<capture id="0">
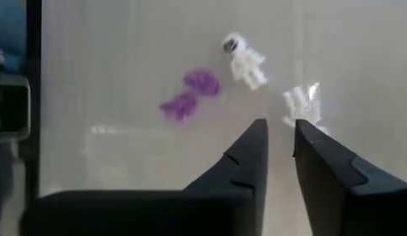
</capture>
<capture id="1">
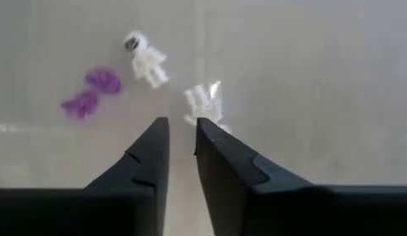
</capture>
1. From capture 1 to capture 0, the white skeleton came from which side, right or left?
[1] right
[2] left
2
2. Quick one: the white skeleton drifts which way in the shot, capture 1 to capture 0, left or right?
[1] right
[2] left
1
